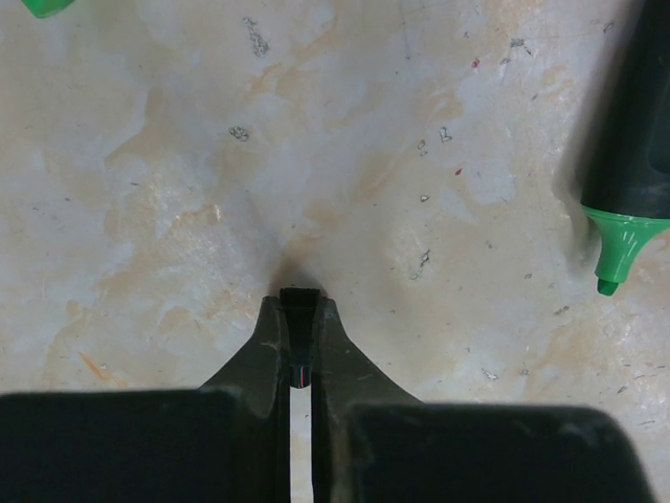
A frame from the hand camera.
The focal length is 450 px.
The camera's distance to pixel (174, 27) comes out to 12 cm.
Measured in 3D, the distance from pixel (604, 397) to pixel (613, 298) is 4 cm.
distance from pixel (445, 93) to pixel (174, 27) is roughly 7 cm
The distance from the camera to pixel (613, 298) is 15 cm.
The range from the camera to pixel (437, 372) is 16 cm.
Looking through the camera, pixel (392, 126) is about 13 cm away.
Pixel (445, 93) lies at roughly 12 cm from the camera.
